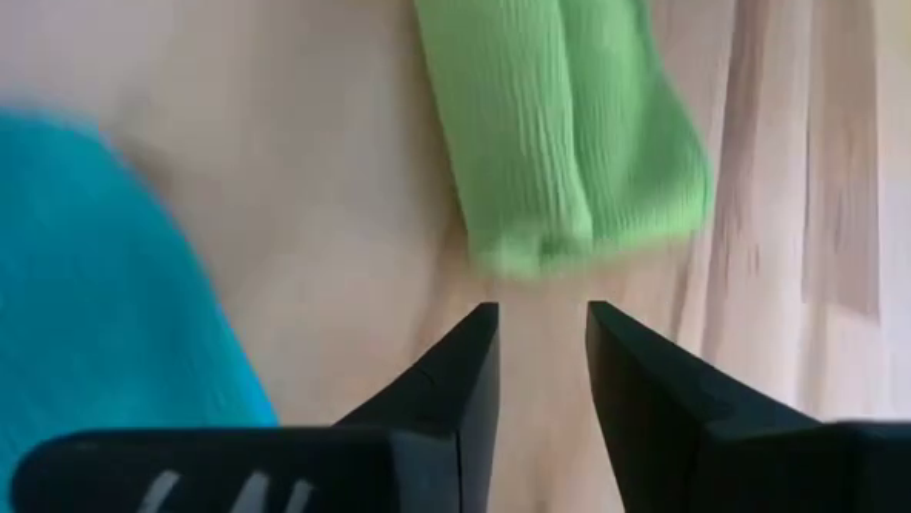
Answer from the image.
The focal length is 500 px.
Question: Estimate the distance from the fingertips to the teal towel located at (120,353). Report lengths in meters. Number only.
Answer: 0.092

